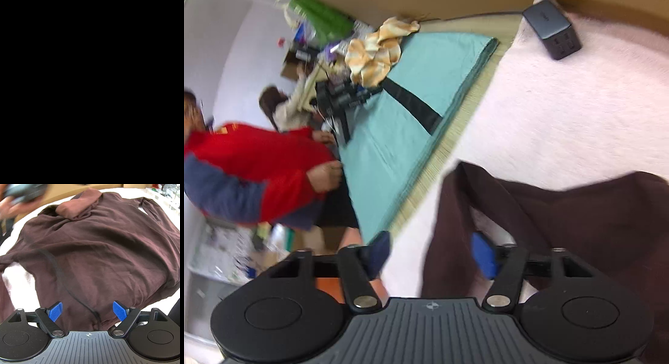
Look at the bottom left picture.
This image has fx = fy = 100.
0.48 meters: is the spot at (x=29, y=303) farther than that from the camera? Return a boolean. False
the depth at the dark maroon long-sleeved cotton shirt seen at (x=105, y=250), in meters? 0.215 meters.
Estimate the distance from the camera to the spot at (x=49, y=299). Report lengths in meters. 0.207 meters.
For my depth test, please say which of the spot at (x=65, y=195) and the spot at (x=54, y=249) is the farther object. The spot at (x=65, y=195).
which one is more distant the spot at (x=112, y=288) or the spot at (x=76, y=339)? The spot at (x=112, y=288).
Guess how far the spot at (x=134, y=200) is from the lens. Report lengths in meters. 0.278 meters.
